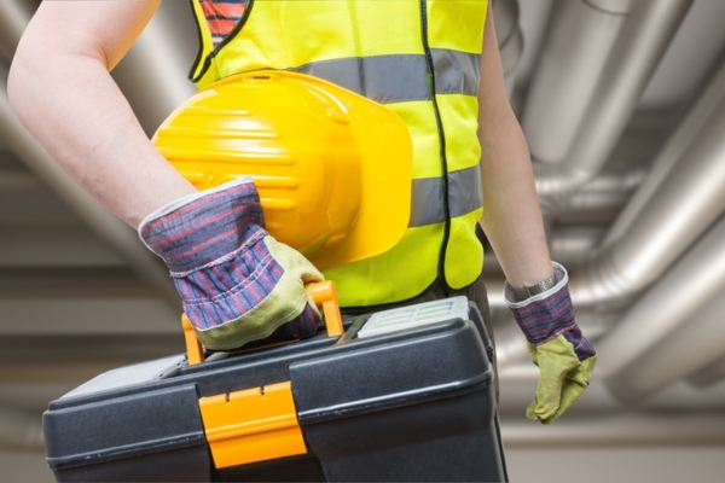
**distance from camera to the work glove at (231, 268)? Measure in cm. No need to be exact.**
roughly 116 centimetres

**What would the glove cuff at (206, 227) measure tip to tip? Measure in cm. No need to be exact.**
roughly 12 centimetres

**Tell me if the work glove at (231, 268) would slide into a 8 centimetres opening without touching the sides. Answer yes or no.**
no

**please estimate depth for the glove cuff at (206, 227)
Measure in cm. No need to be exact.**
roughly 115 centimetres

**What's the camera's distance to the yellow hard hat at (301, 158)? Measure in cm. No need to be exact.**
roughly 122 centimetres

